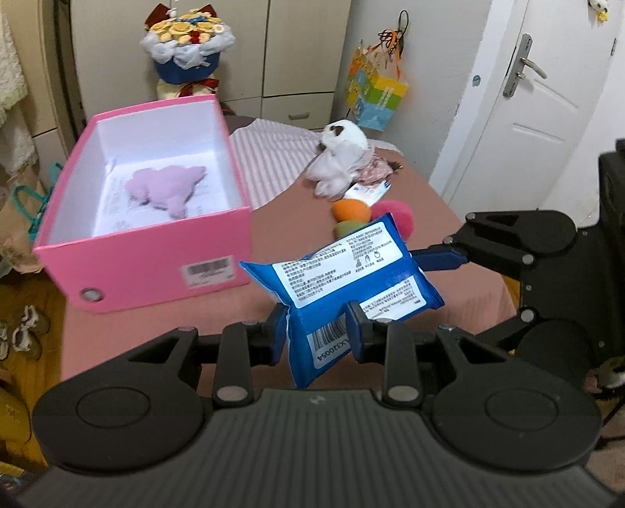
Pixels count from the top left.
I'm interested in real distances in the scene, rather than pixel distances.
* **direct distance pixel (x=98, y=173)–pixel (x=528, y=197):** 1559 millimeters
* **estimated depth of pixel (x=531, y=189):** 1071 millimeters
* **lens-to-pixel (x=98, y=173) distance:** 340 millimeters
